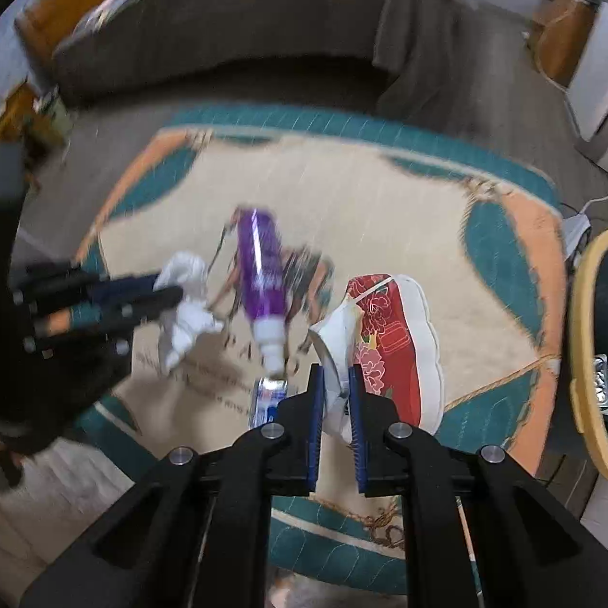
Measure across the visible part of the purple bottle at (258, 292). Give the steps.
Physical span ≈ 3.2 cm
Opposite edges: (241, 294), (284, 290)
Span in the image = √((284 - 241)² + (294 - 290)²) = 43 px
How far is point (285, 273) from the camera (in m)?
0.23
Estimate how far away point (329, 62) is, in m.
0.74
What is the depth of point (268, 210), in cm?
25.6
